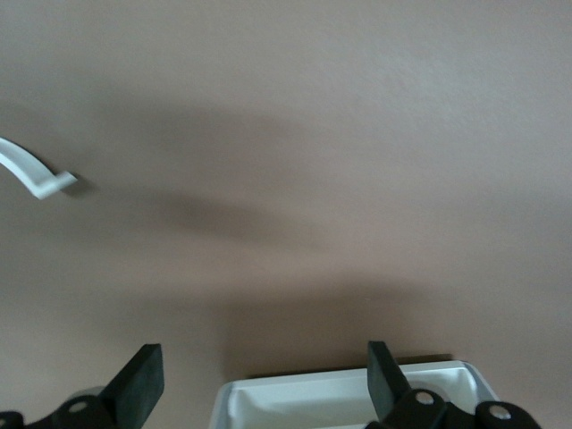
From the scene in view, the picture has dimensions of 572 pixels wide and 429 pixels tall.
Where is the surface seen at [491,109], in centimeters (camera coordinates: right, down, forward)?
(17.7, -9.5, 30.0)

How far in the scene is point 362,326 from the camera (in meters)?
0.373

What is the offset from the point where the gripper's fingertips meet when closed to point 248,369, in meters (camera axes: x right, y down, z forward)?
(-0.035, 0.108, 0.225)

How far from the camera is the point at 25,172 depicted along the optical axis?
11.39 inches

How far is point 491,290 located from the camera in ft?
1.184

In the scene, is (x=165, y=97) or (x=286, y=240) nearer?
(x=165, y=97)

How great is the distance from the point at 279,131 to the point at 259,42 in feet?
0.238

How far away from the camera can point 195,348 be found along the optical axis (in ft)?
1.244

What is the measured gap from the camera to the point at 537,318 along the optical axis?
0.374m

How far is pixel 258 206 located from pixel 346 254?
0.324 ft

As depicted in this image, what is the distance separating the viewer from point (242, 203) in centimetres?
32.4

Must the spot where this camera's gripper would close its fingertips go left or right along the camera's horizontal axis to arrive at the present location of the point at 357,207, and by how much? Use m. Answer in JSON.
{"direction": "right", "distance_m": 0.076}

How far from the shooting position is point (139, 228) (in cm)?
33.1

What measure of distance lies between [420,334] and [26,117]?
17.15 inches

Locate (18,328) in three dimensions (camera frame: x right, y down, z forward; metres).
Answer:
(-0.289, 0.117, 0.366)

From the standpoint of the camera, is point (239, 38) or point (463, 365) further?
point (463, 365)

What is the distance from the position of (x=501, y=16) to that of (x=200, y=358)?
43.1 cm

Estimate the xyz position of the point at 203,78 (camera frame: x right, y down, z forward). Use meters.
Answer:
(-0.071, -0.117, 0.287)

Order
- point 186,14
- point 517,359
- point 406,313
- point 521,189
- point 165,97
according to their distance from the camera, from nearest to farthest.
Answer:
point 186,14, point 165,97, point 521,189, point 406,313, point 517,359

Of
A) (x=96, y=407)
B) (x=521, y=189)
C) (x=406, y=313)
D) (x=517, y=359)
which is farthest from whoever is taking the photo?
(x=517, y=359)

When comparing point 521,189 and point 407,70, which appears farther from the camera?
point 521,189

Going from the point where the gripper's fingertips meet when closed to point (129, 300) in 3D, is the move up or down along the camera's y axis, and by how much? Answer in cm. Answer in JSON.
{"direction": "down", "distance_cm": 2.3}

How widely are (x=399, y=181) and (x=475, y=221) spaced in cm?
8.8

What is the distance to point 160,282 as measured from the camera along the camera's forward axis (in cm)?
35.1

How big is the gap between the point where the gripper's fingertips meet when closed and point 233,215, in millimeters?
181

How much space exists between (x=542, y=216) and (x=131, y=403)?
37.6cm

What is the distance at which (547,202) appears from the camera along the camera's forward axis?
329 millimetres
